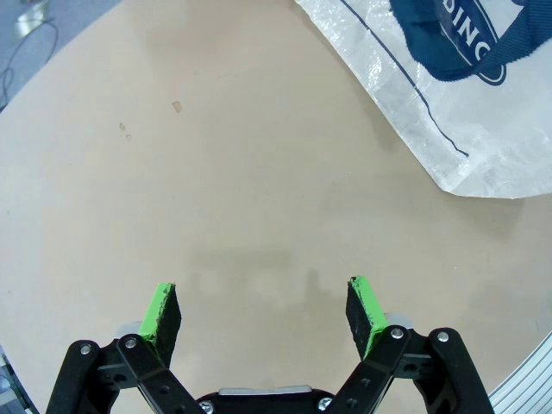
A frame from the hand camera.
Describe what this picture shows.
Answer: A black gripper with bright green on its fingers is open over a beige tabletop, with a white plastic bag with a dark blue strap lying at the top right.
how far between the counter @ (x=216, y=172) and point (x=529, y=317)
Answer: ~0.339 m
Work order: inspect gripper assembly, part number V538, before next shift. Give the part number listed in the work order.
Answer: V538
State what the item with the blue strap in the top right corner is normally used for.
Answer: Carrying or storing things
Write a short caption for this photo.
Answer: Robot gripper above a tabletop
